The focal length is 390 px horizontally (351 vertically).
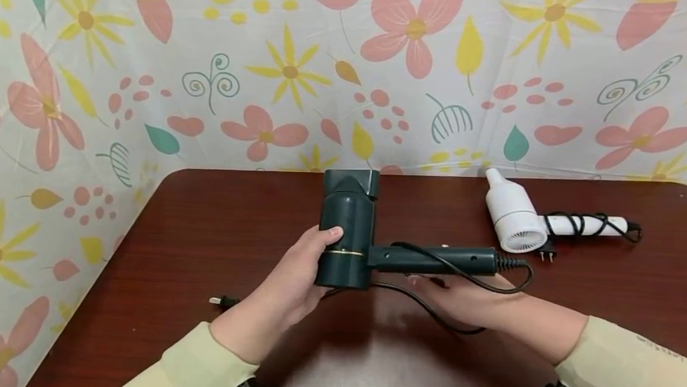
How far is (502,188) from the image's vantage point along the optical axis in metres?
0.641

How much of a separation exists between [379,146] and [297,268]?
0.376 meters

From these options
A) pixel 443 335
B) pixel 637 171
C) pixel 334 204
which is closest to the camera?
pixel 334 204

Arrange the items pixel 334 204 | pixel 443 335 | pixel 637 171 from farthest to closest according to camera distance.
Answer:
pixel 637 171 → pixel 443 335 → pixel 334 204

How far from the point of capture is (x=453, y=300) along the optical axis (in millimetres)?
401

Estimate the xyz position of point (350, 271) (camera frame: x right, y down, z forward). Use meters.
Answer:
(0.009, 0.095, 0.427)

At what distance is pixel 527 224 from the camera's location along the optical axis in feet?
1.850

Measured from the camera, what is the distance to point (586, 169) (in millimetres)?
697

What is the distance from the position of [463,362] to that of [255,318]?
27.4cm

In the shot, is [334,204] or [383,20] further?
[383,20]

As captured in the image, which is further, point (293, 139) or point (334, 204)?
point (293, 139)

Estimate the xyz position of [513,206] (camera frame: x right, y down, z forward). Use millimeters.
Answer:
(271, 23, 610)

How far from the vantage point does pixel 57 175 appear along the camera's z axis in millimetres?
461

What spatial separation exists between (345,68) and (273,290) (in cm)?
37.6

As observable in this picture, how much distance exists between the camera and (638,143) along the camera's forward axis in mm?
642

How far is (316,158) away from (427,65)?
0.921 feet

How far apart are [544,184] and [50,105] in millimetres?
770

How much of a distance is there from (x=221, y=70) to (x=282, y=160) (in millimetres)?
216

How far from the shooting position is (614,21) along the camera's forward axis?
0.481 meters

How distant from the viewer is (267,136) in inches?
28.26

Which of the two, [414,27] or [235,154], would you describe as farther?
[235,154]

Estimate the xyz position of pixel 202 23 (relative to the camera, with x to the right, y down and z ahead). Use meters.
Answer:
(-0.198, -0.266, 0.568)

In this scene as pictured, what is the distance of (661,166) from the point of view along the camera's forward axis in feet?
2.246
